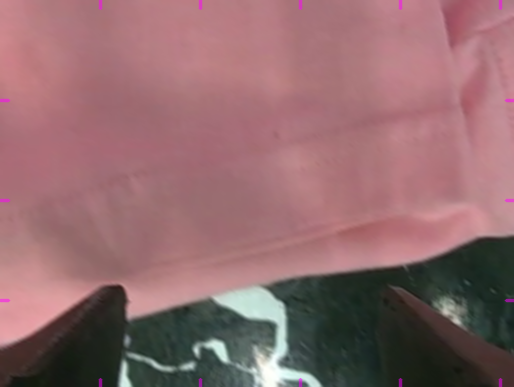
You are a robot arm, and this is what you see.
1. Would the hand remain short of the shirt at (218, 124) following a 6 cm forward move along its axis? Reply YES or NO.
NO.
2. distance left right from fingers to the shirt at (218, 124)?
0.7 cm to the left, roughly.
